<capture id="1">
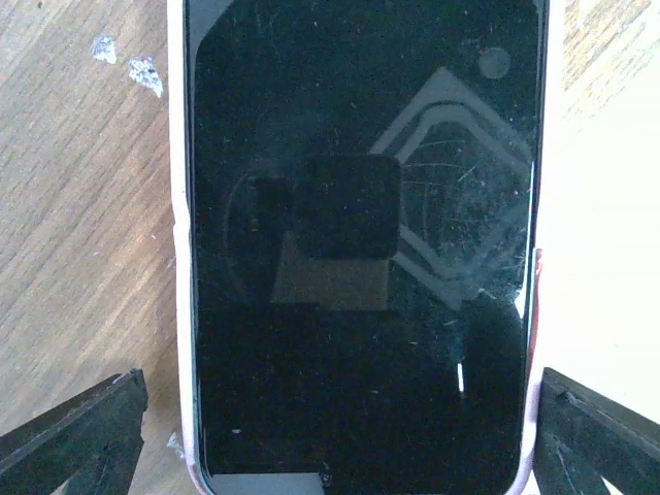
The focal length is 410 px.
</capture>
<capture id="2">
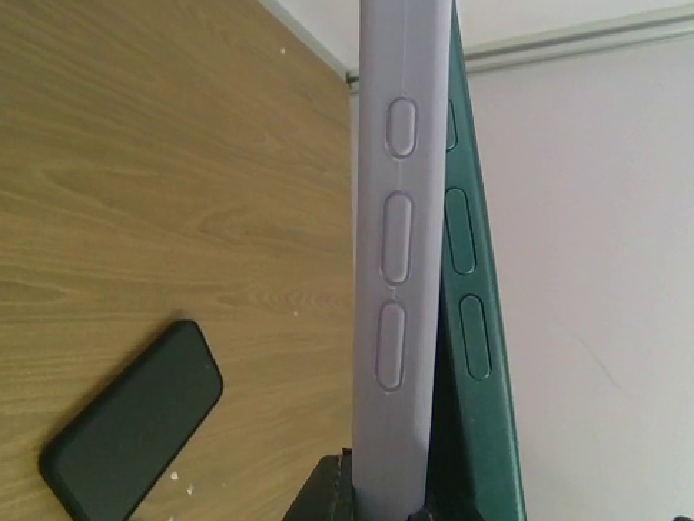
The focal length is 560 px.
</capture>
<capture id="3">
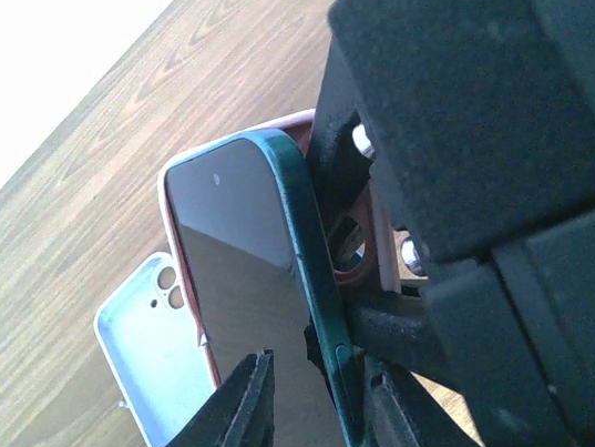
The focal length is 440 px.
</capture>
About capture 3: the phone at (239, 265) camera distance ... 108 mm.
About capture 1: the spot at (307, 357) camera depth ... 90 mm.
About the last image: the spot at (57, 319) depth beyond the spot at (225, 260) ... 219 mm.
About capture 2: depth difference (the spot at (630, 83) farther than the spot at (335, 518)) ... 618 mm.
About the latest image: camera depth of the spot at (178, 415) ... 262 mm.
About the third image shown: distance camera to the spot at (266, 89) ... 320 mm.
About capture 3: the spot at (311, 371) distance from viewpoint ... 92 mm.
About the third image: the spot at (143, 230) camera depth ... 326 mm.
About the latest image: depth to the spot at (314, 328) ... 87 mm.
